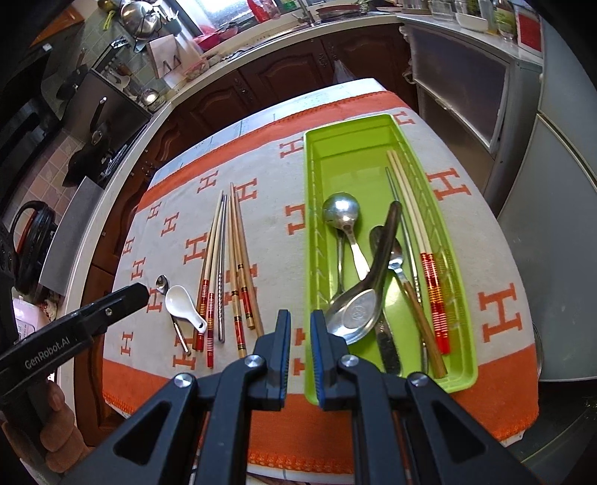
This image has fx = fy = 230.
which one closer to camera, pixel <137, 292> or pixel <396, 394>?
pixel <396, 394>
I want to know how far pixel <254, 422> is from pixel <396, 394>. Use mm. Digits only.
178
Work out how far pixel <254, 422> is from the camera's viewpoint. Use mm. Digits only.
178
